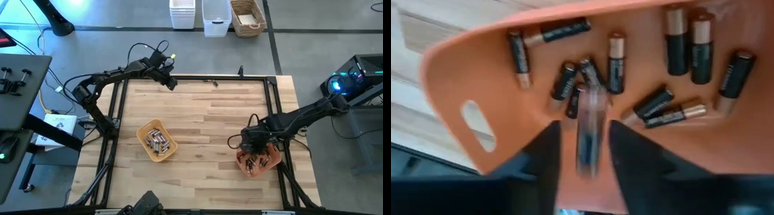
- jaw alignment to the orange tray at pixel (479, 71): 7.1 cm to the left / 1.4 cm up
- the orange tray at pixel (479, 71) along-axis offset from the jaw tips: 5.8 cm
